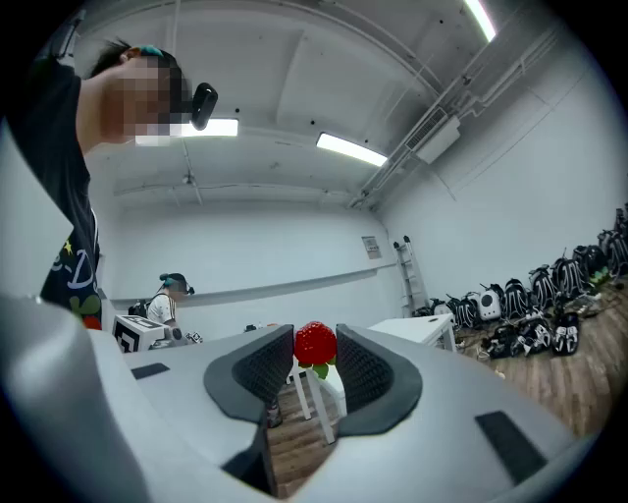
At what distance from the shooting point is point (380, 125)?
6.706ft

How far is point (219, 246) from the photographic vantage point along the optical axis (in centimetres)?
211.5

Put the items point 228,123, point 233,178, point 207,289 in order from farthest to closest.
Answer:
1. point 233,178
2. point 207,289
3. point 228,123

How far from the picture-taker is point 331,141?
1680mm

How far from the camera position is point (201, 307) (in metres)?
1.770

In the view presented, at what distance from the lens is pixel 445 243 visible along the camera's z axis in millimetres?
2406

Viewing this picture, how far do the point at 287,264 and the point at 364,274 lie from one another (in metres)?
1.669

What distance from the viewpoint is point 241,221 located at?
2.423 meters

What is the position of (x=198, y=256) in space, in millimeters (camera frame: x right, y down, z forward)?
(-1767, 90, 1928)

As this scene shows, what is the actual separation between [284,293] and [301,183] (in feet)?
6.741

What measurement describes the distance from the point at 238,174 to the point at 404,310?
447.9 centimetres

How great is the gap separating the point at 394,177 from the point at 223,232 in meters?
3.958

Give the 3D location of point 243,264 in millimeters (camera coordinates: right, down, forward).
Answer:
(-1091, 212, 2158)

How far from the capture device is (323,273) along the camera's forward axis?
102.42 inches

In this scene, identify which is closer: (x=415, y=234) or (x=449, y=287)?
(x=449, y=287)

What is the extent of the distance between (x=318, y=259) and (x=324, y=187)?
149.3 centimetres

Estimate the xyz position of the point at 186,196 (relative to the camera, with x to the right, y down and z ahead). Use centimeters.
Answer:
(-226.2, -95.9, 206.5)

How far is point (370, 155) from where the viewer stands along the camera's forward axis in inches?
78.31

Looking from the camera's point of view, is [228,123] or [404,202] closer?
[228,123]

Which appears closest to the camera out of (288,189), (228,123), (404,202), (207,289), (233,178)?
(228,123)

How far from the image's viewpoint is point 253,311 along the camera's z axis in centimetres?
203.7

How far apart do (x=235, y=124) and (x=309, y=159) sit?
4.794ft

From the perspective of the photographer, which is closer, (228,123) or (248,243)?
(228,123)
